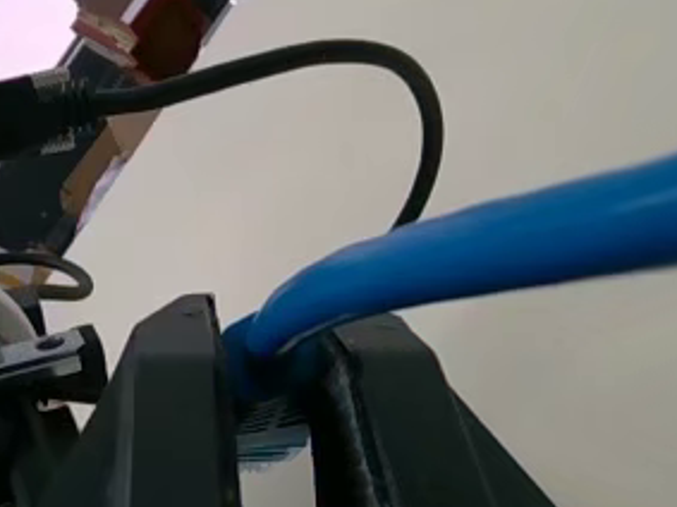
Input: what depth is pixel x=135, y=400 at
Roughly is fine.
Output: 3 in.
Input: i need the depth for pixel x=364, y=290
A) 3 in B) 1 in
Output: A)
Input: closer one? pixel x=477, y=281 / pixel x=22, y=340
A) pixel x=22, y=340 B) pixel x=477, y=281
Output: B)
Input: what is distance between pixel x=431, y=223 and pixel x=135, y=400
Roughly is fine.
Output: 1 in.
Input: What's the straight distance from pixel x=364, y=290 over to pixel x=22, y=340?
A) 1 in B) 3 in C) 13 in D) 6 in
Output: D)
